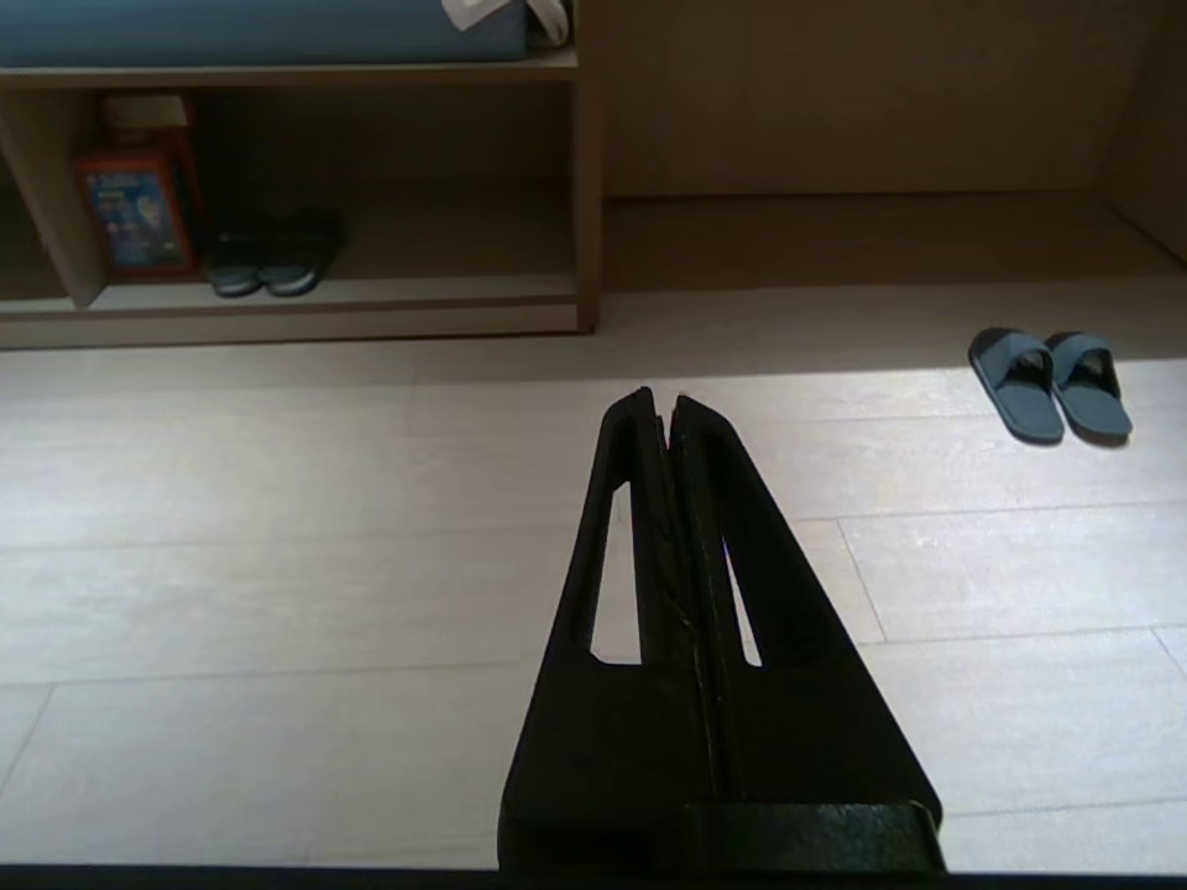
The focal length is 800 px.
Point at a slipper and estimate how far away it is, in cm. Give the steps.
Position in the image: (1009, 356)
Edges: (992, 401), (1051, 369)
Apparent size = √((1051 − 992)² + (401 − 369)²) = 67 px
Physical size ≈ 10.6 cm
Distance from the camera = focal length × physical size ÷ apparent size = 800 × 10.6 ÷ 67 = 126.6 cm
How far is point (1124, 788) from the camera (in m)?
0.768
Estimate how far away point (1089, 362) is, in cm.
122.3
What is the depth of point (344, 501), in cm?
105.0
